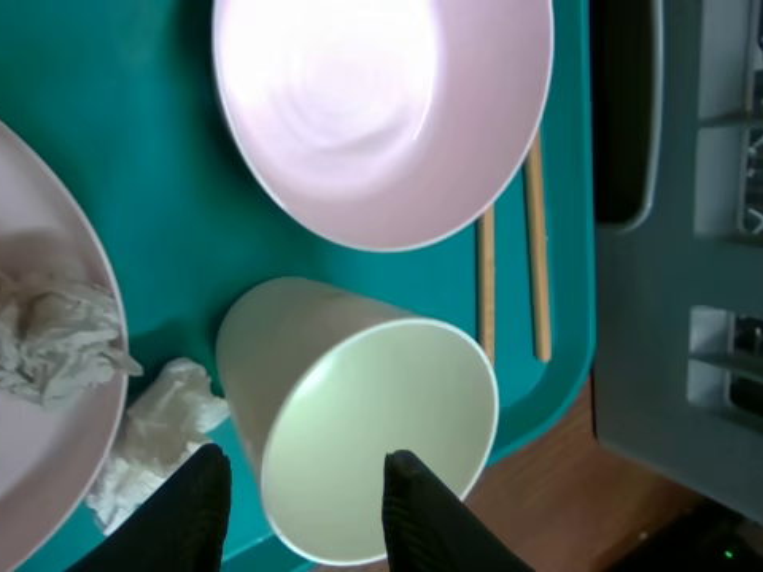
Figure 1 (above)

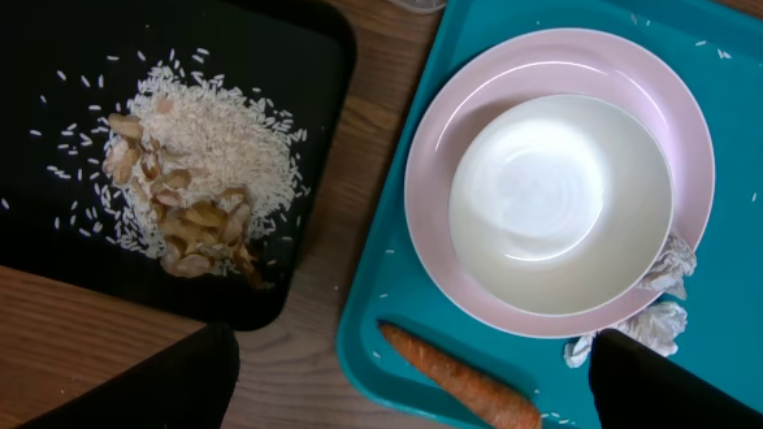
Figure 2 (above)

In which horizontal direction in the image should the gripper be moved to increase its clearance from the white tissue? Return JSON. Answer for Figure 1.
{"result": "right"}
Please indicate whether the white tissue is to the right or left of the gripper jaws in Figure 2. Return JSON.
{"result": "right"}
